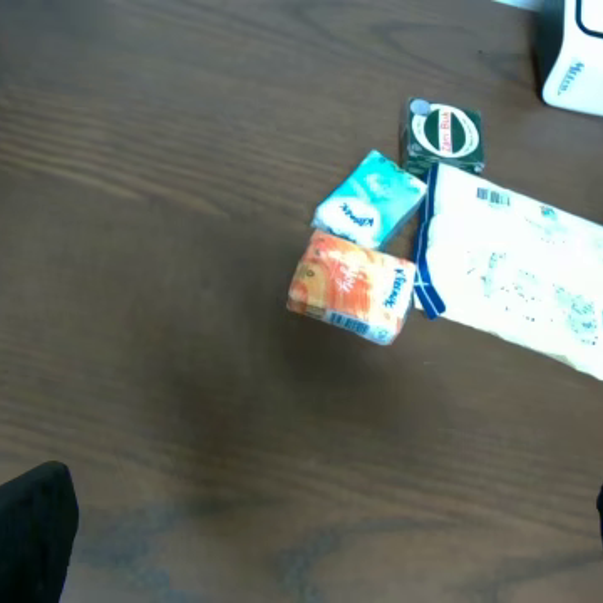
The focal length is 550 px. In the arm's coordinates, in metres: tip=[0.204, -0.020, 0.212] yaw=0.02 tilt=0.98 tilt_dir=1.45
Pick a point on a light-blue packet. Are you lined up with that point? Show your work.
Light-blue packet: pixel (372, 203)
Going straight down, the gripper lands at: (245, 566)
Gap right in the picture: about 0.065 m
Gap up in the picture: about 0.223 m
Picture right, in the arm's axes = (cos(yaw), sin(yaw)) = (cos(0.02), sin(0.02)) = (1.000, 0.020)
Picture up, in the arm's axes = (-sin(yaw), cos(yaw)) = (-0.020, 1.000)
Move = gap right * picture right + gap up * picture up = 0.065 * (1.000, 0.020) + 0.223 * (-0.020, 1.000) = (0.061, 0.224) m
Goal = tip + move = (0.204, -0.020) + (0.061, 0.224) = (0.265, 0.204) m
Length of the move = sqrt(0.061^2 + 0.224^2) = 0.232 m
Lined up (within 0.02 m)? 0.232 >= 0.02, so no
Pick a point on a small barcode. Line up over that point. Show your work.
Small barcode: pixel (339, 320)
Going straight down, the gripper lands at: (245, 566)
Gap right in the picture: about 0.046 m
Gap up in the picture: about 0.141 m
Picture right, in the arm's axes = (cos(yaw), sin(yaw)) = (cos(0.02), sin(0.02)) = (1.000, 0.020)
Picture up, in the arm's axes = (-sin(yaw), cos(yaw)) = (-0.020, 1.000)
Move = gap right * picture right + gap up * picture up = 0.046 * (1.000, 0.020) + 0.141 * (-0.020, 1.000) = (0.043, 0.142) m
Goal = tip + move = (0.204, -0.020) + (0.043, 0.142) = (0.247, 0.122) m
Length of the move = sqrt(0.043^2 + 0.142^2) = 0.148 m
Lined up before moving (within 0.02 m)? 0.148 >= 0.02, so no
